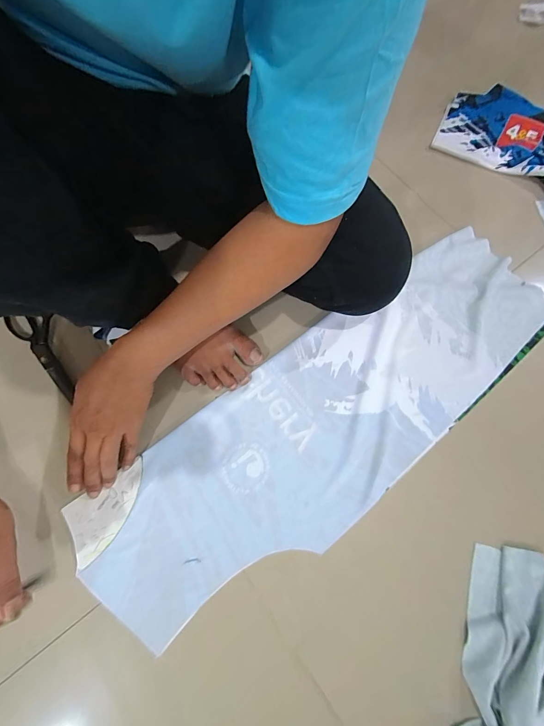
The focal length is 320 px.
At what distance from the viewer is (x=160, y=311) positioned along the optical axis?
0.36m

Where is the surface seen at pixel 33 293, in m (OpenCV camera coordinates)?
(-0.194, -0.056, 0.264)

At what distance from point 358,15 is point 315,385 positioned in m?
0.38

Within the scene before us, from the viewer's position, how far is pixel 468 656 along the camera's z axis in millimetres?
369

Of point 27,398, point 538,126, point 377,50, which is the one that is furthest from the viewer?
point 538,126

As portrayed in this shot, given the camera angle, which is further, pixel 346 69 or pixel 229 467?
pixel 229 467

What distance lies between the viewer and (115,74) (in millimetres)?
256

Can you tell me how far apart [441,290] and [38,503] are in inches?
25.82

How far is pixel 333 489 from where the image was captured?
1.405 feet

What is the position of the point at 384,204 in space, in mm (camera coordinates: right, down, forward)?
(137, -192, 378)

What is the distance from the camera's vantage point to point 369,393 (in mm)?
462

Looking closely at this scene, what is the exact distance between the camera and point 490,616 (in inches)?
14.88

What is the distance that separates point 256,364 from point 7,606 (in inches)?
14.12

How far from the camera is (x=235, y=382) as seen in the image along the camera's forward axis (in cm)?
46.2

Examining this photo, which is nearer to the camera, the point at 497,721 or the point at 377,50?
the point at 377,50

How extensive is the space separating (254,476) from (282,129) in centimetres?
38.5

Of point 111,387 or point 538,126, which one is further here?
point 538,126

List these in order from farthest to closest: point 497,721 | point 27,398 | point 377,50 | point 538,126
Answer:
point 538,126
point 27,398
point 497,721
point 377,50

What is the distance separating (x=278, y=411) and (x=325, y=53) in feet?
1.23

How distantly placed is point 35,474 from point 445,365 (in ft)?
1.98

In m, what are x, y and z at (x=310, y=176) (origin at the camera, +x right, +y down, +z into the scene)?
(0.030, -0.144, 0.243)

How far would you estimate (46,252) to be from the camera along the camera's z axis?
11.01 inches

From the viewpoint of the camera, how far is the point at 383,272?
38.2 cm
